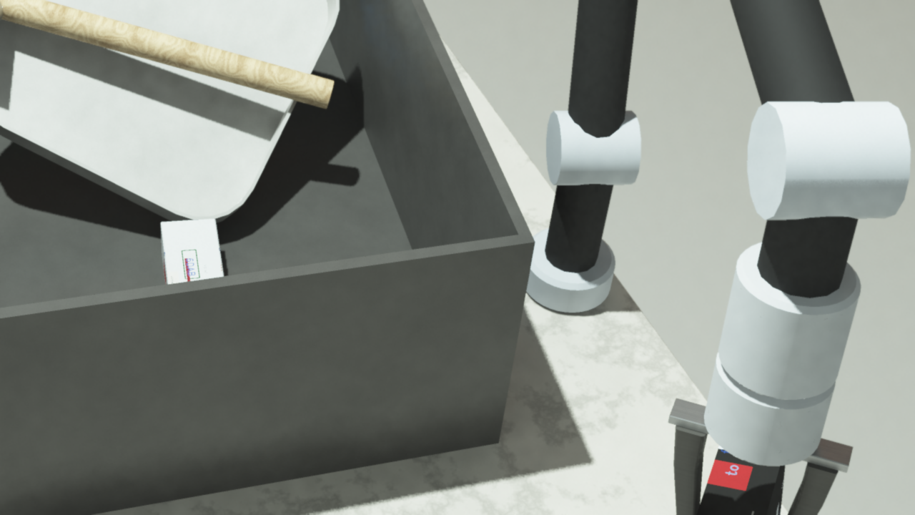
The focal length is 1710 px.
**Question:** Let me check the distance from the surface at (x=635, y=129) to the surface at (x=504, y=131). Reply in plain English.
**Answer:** Straight line: 0.28 metres.

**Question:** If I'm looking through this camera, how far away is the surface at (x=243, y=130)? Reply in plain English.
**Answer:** It's 1.49 metres away.

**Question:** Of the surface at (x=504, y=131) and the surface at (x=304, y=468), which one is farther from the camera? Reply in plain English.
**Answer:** The surface at (x=504, y=131) is the more distant one.

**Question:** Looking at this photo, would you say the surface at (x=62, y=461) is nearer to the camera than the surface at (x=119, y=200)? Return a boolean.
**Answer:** True

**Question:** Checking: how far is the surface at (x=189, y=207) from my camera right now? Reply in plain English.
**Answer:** I'd say 1.47 metres.

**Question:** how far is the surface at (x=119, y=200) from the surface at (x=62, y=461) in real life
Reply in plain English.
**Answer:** The distance is about 0.34 metres.

